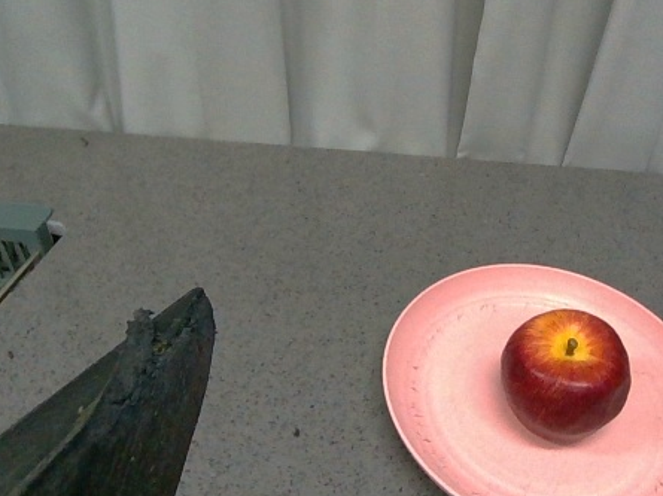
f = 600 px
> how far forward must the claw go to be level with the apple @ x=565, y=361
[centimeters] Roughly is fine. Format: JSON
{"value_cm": 19}
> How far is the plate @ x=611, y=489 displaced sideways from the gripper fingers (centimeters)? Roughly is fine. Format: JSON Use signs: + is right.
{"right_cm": 12}
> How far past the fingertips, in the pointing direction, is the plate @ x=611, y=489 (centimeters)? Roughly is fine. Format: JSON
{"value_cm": 15}
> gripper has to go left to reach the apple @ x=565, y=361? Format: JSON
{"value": false}
